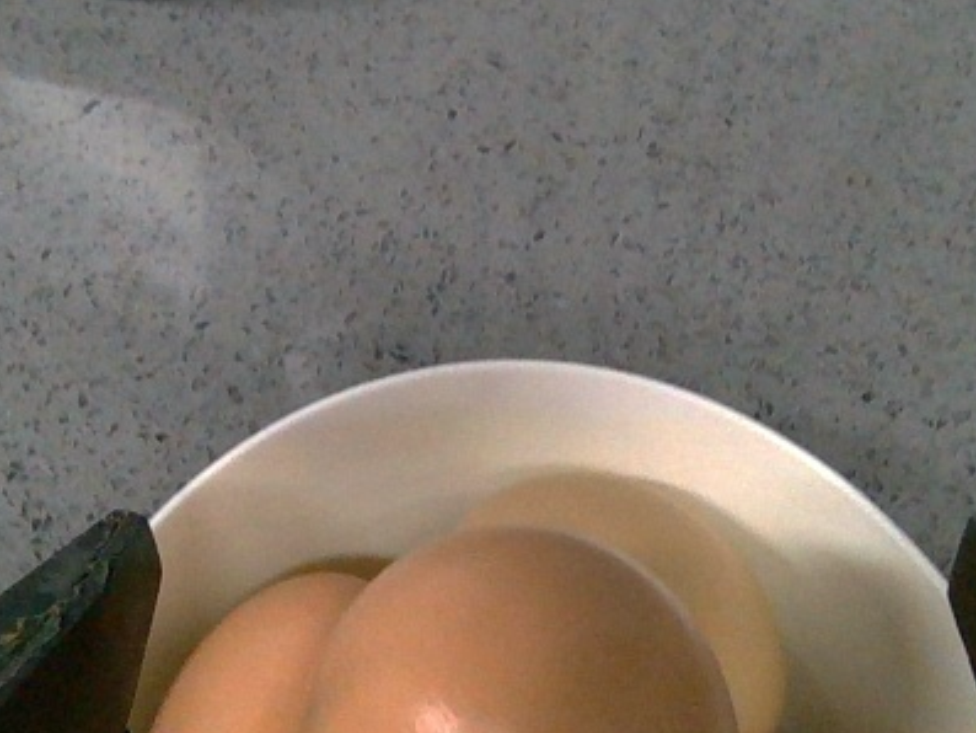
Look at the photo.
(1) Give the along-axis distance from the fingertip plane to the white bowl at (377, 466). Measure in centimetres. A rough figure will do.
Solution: Only counting the approach direction, the white bowl at (377, 466) is forward of the fingertip plane by 4 centimetres.
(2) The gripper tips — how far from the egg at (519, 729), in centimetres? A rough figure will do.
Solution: The distance separating the egg at (519, 729) from the fingertips is 2 centimetres.
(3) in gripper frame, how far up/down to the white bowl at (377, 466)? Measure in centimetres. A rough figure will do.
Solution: The up/down offset of the white bowl at (377, 466) from the tool axis, in the gripper's frame, is 2 centimetres down.
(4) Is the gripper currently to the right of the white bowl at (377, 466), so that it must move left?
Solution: Yes.
